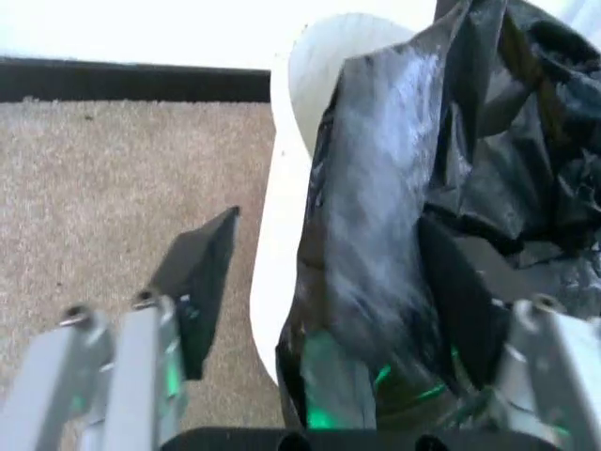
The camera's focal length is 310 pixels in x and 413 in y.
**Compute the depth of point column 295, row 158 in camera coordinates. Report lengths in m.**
~0.199 metres

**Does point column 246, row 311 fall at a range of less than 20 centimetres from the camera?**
no

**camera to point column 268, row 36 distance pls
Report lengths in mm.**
~527 millimetres

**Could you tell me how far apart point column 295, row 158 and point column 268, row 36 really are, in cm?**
~39.7 centimetres

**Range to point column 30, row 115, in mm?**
~436 millimetres

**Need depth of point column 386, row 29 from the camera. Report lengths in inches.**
~12.0 inches

